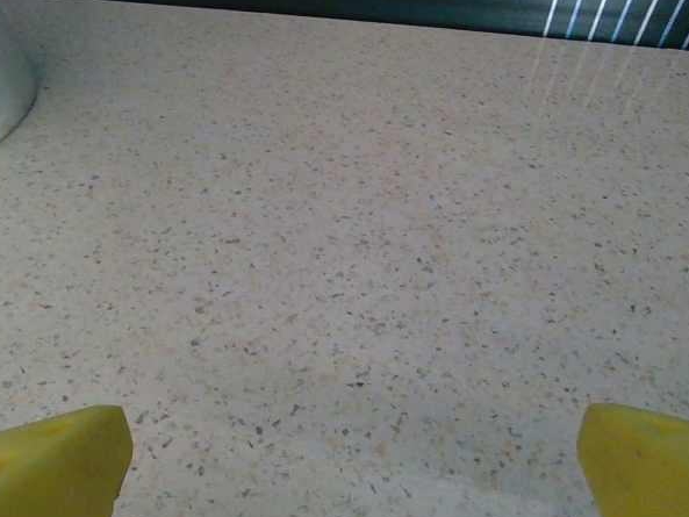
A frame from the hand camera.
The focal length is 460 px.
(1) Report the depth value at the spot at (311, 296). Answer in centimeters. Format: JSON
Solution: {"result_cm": 21.5}
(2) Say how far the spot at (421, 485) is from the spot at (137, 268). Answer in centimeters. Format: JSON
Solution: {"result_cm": 16.5}
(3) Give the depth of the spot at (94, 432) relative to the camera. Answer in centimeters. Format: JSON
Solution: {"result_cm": 8.2}
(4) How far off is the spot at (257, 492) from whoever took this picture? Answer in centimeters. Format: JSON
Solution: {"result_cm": 16.0}
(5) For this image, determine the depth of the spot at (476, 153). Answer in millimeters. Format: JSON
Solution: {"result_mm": 283}
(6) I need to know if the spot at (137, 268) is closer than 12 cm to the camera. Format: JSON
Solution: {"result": false}
